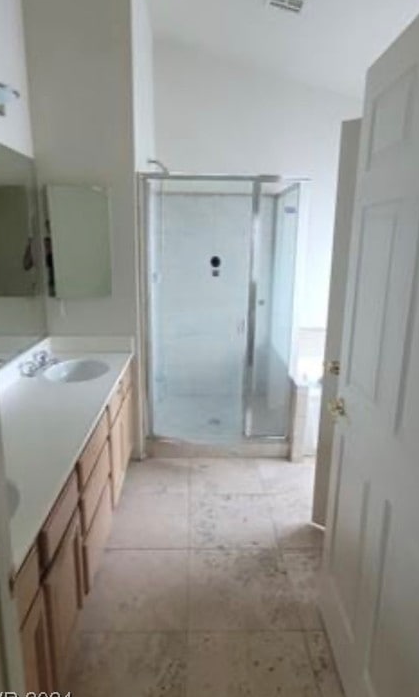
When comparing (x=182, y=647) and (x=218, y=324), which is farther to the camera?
(x=218, y=324)

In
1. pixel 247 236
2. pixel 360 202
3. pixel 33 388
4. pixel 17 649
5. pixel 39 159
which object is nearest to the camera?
pixel 17 649

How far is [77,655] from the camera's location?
1.76 meters

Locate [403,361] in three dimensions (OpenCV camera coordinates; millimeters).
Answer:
(498, 33, 1177)

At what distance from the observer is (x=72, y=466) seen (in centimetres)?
153

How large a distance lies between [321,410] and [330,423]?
3.4 inches

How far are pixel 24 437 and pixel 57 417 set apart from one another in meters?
0.19

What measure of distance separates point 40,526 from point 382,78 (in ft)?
5.34

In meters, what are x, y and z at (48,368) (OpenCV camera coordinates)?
(-0.93, 0.11, 2.62)

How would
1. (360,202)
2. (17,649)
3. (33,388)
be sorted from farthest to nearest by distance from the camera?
1. (33,388)
2. (360,202)
3. (17,649)

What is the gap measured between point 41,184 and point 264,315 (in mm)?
1863

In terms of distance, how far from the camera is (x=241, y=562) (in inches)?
88.9

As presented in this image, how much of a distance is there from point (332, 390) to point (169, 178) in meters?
1.76

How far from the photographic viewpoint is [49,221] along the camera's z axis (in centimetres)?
278

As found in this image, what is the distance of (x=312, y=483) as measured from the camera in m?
3.00

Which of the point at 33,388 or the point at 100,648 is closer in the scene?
the point at 100,648

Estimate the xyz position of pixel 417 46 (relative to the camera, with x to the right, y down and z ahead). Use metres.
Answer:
(0.52, -0.75, 1.13)

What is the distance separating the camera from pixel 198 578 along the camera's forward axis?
215 centimetres

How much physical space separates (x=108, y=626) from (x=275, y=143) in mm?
3661

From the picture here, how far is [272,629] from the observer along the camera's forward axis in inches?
74.5

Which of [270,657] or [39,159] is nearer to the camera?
[270,657]

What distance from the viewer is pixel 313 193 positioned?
398cm

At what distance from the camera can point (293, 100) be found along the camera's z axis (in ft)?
12.4
